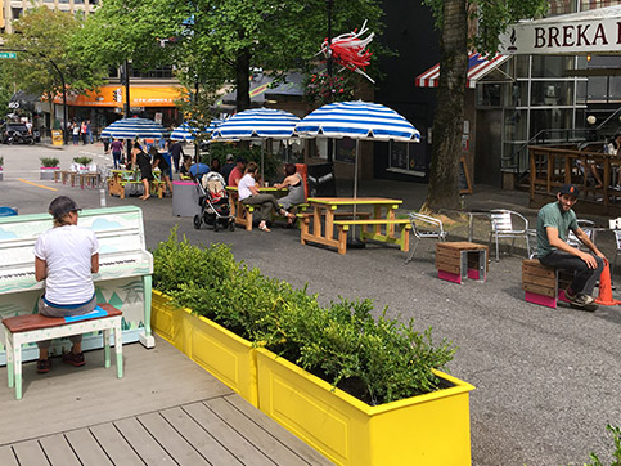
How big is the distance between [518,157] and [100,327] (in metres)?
18.9

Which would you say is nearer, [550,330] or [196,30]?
[550,330]

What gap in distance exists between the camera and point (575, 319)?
393 inches

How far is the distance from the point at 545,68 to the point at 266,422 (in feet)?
67.3

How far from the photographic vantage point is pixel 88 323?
719 cm

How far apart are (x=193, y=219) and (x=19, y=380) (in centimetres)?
1260

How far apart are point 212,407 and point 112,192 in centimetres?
2024

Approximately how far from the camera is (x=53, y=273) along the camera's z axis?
7155 millimetres

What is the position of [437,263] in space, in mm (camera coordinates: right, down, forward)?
(1807, 429, 12426)

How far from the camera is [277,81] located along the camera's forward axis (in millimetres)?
27117

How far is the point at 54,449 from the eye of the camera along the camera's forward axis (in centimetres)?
582

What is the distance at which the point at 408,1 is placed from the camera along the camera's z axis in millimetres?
27309

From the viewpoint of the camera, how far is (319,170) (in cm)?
2075

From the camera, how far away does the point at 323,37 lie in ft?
82.1

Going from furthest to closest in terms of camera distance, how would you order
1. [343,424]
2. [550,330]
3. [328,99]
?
[328,99] → [550,330] → [343,424]

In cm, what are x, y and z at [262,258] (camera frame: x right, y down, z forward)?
(-77, 41, 1427)

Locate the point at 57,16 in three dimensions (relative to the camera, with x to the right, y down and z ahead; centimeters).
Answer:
(-2007, -1717, 6957)

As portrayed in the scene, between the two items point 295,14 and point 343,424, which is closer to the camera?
point 343,424

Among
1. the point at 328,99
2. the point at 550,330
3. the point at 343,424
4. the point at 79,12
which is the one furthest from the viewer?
the point at 79,12

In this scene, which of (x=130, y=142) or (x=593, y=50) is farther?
(x=130, y=142)

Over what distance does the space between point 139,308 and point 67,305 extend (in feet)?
4.60

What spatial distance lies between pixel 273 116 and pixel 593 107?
12135 millimetres

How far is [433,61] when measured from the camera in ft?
86.0
